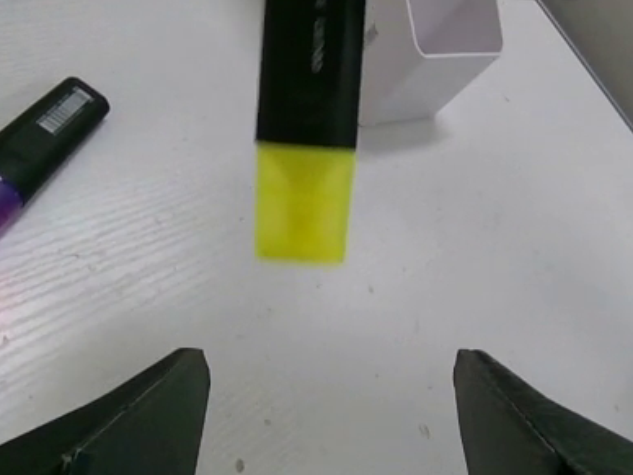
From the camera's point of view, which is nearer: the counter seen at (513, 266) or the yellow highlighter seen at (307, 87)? yellow highlighter
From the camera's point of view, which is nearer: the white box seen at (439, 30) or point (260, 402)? point (260, 402)
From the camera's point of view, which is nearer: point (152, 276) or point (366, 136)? point (152, 276)
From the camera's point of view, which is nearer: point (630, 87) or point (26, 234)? point (26, 234)
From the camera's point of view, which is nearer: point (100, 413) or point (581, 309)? point (100, 413)
